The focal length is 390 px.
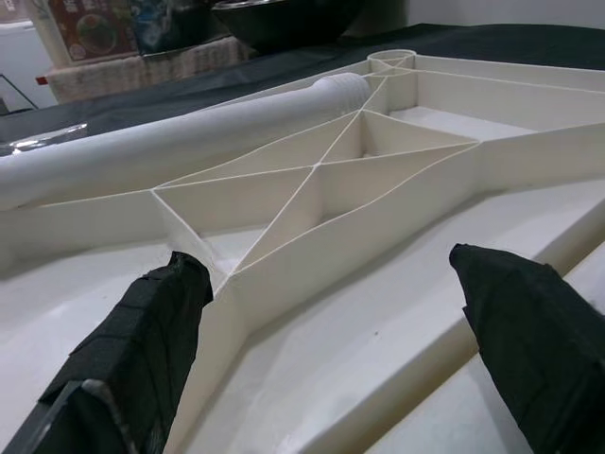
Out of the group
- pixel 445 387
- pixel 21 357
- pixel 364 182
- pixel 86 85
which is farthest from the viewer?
pixel 86 85

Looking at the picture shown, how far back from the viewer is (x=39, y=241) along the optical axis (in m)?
0.229

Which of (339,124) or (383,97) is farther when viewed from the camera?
(383,97)

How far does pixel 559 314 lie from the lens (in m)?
0.063

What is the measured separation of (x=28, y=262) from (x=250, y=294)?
163 millimetres

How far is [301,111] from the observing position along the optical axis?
0.293m

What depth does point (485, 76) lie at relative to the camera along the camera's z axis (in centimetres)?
33.5

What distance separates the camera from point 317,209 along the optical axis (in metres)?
0.213

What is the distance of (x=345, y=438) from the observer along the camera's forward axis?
0.378ft

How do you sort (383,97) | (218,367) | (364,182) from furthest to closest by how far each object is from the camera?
(383,97)
(364,182)
(218,367)

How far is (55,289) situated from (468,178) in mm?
225

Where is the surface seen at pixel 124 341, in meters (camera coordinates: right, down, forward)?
(-0.030, 0.019, 0.064)

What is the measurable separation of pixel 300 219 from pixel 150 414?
13.6cm

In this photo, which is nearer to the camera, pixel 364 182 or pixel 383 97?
pixel 364 182

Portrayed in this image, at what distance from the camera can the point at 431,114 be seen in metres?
0.334

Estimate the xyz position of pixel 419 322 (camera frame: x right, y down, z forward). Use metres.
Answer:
(0.042, 0.035, 0.144)

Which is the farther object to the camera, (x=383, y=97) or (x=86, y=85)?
(x=86, y=85)

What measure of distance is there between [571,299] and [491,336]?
0.072 ft

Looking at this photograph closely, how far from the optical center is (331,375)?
0.131 metres

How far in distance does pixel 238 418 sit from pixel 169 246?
121 mm

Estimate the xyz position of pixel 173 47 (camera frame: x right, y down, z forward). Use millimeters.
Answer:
(-321, -434, 943)

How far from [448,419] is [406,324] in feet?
0.146

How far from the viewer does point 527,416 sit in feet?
0.238
